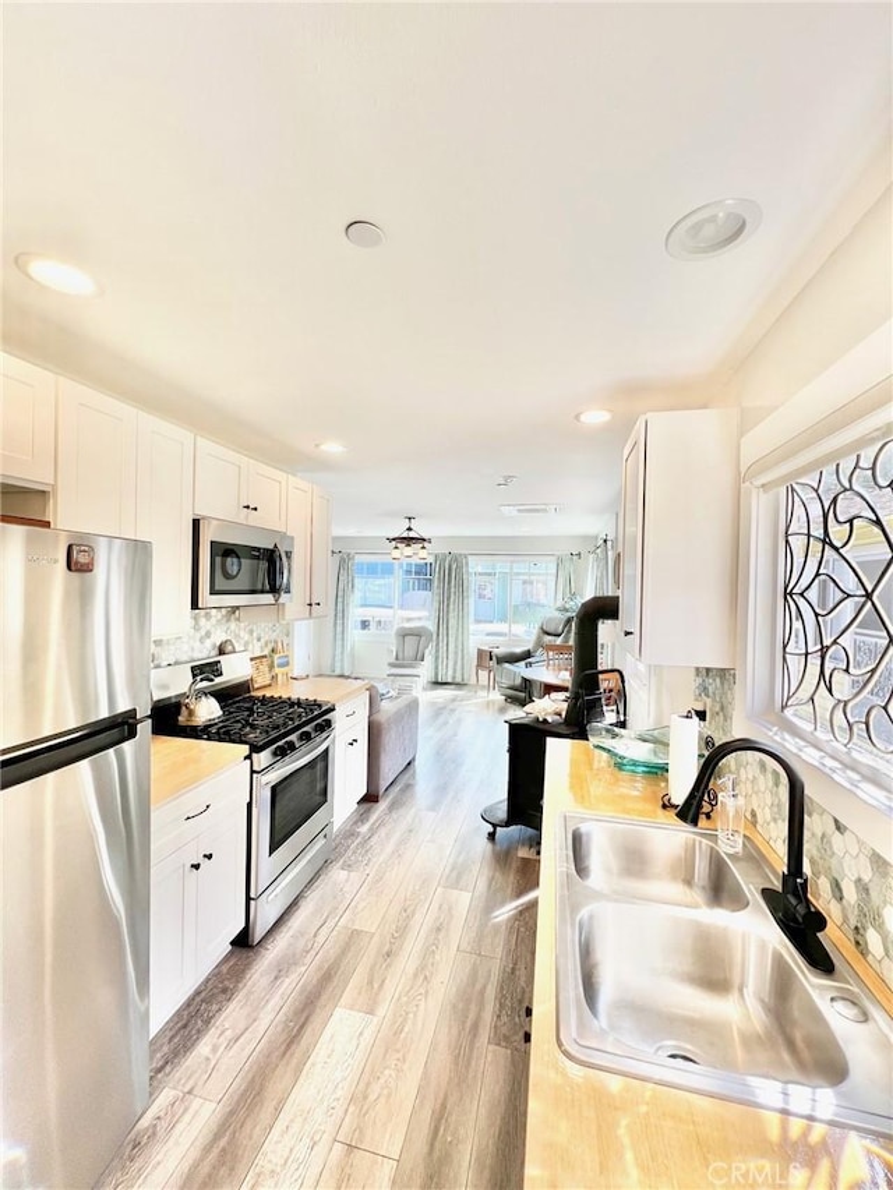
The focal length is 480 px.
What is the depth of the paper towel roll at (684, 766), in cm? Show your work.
Edges: (685, 714), (680, 806)
Actual size ≈ 30.5 cm
Size in the image = √((685 − 680)² + (806 − 714)²) = 92 px
Depth = focal length × actual size ÷ size in the image = 480 × 30.5 ÷ 92 = 159.1 cm
